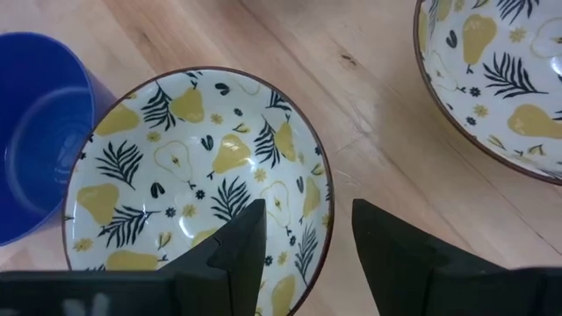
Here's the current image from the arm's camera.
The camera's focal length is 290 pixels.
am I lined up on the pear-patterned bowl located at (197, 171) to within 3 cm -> No.
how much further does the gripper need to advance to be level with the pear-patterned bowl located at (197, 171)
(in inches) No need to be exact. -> About 2 in.
